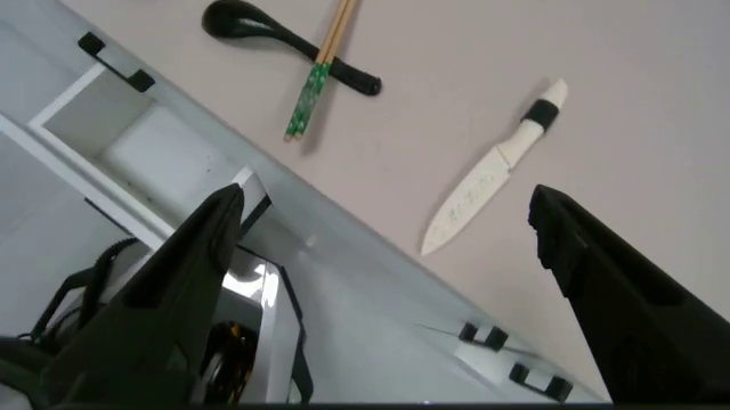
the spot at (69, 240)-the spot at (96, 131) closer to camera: spot at (96, 131)
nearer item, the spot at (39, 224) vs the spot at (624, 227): spot at (624, 227)
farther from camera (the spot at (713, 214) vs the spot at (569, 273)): spot at (713, 214)
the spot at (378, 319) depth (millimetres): 1030
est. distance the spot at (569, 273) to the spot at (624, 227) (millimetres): 274
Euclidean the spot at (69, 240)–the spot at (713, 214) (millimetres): 1332
